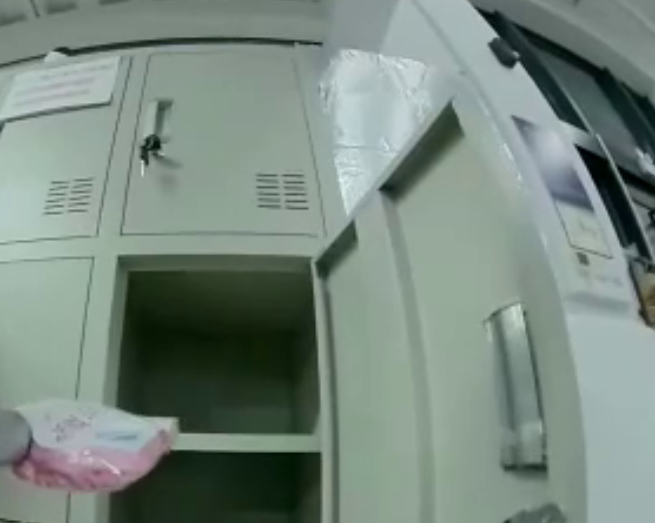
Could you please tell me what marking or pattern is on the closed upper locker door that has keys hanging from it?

It has a set of short horizontal vent slots arranged in two columns.

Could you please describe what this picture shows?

The picture shows a pale grey-green metal locker with one door swung open, keys hanging from a closed door above, and a pink and white packet held at the lower left.

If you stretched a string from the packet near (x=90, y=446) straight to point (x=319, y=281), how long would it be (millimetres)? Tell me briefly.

The distance is about 335 millimeters.

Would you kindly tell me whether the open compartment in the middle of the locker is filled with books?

No, the open compartment looks empty.

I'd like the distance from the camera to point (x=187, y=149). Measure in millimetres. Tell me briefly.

Maybe 492 millimeters.

